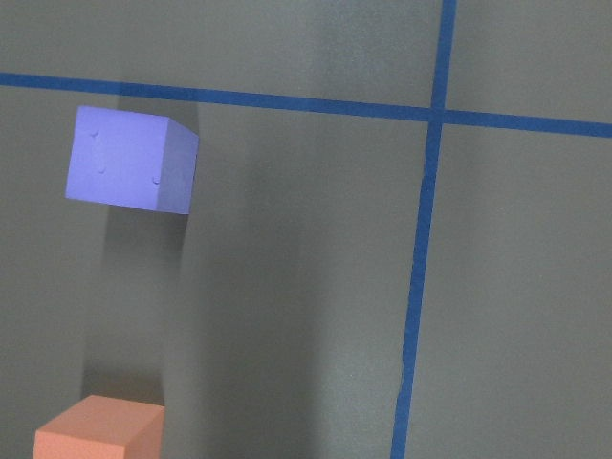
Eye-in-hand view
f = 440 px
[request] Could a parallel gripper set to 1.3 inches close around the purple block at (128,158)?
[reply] No
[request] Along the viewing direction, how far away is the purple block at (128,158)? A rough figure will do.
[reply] 28 centimetres
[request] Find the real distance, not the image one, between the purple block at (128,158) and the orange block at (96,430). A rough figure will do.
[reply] 18 centimetres
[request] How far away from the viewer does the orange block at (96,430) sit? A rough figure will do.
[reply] 28 centimetres
